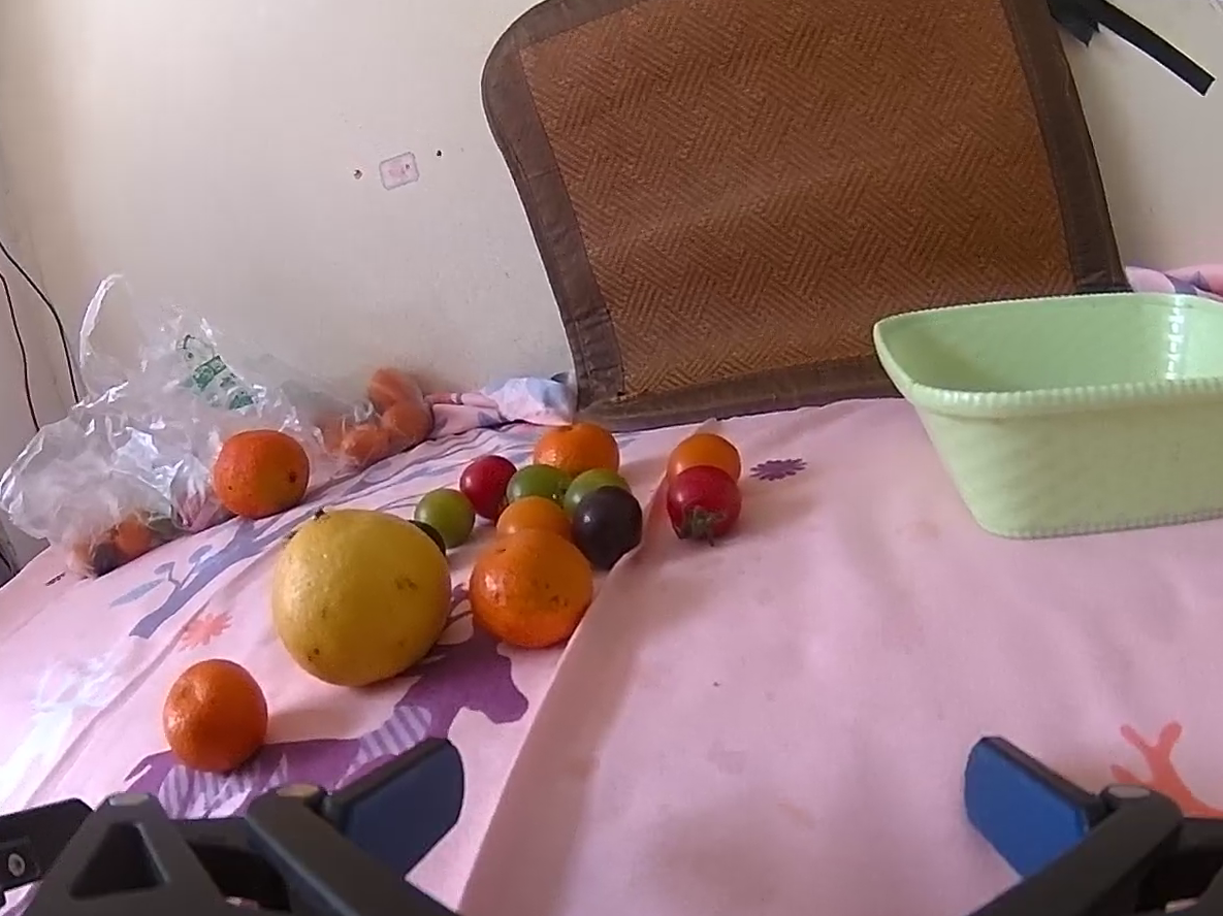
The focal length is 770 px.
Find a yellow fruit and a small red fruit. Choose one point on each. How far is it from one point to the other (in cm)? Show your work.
Yellow fruit: pixel (358, 591), depth ≈ 22.6 cm
Small red fruit: pixel (703, 498), depth ≈ 28.4 cm
Difference across the image ≈ 11.3 cm
Depth difference = 28.4 − 22.6 = 5.8 cm
Total distance = √(difference across the image² + depth difference²) = √(11.3² + 5.8²) = 12.7 cm
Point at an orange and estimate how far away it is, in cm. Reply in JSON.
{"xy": [215, 717], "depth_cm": 20.5}
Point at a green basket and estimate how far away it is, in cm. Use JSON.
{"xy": [1069, 414], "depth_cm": 20.6}
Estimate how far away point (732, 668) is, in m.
0.22
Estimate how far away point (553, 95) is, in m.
0.46
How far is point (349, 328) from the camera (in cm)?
58.9
